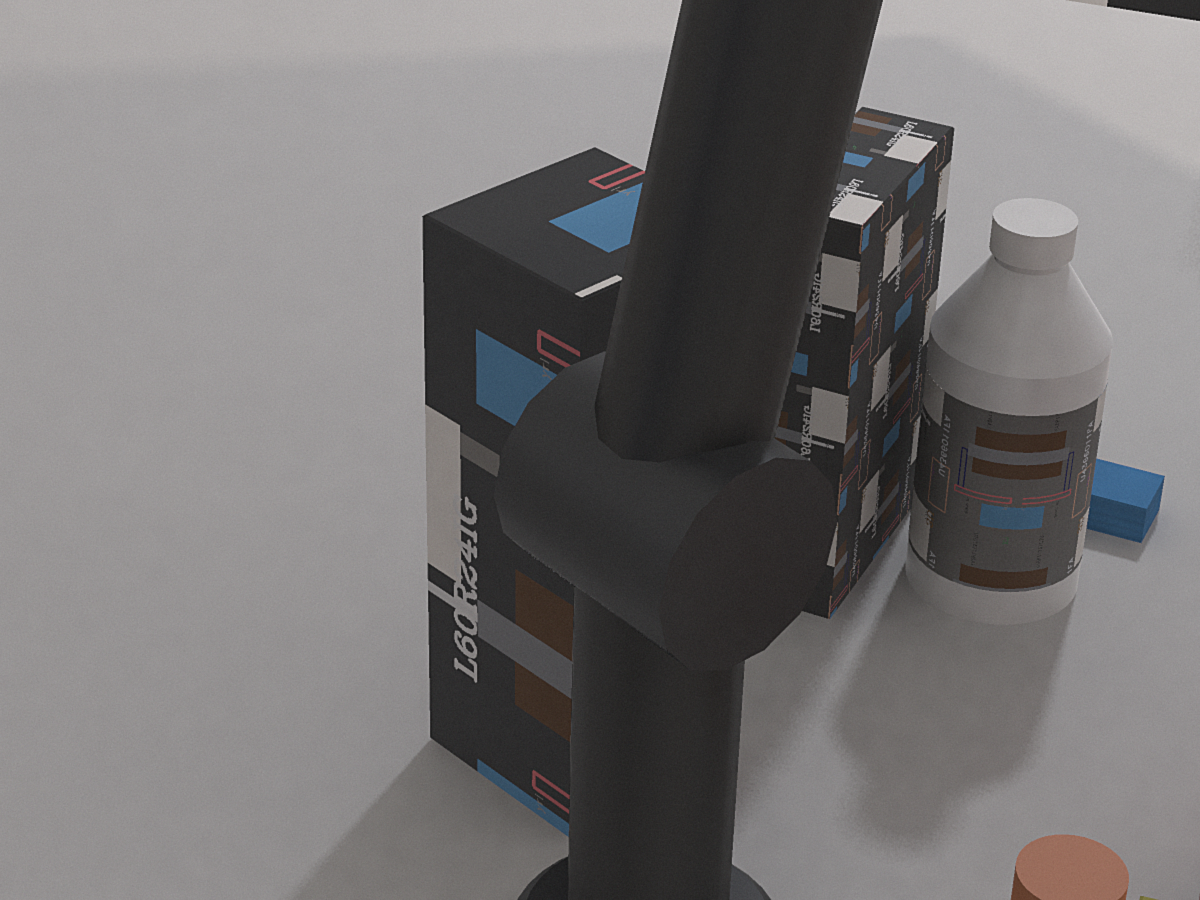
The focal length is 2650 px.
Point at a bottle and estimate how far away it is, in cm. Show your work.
Location: (1009, 427)
Endpoints: (982, 622), (1039, 199)
Size in the image = √((1039 - 982)² + (622 - 199)²) = 427 px
True size ≈ 16.1 cm
Depth = focal length · true size / size in the image = 2650 · 16.1 / 427 = 99.9 cm
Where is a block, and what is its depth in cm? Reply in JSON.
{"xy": [1124, 500], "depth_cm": 103.5}
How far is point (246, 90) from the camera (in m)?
1.375
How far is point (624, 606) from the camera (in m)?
0.694
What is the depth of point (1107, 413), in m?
1.121
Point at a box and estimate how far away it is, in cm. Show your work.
Location: (870, 337)
Endpoints: (824, 617), (888, 112)
Size in the image = √((888 - 824)² + (617 - 112)²) = 509 px
True size ≈ 18.9 cm
Depth = focal length · true size / size in the image = 2650 · 18.9 / 509 = 98.4 cm
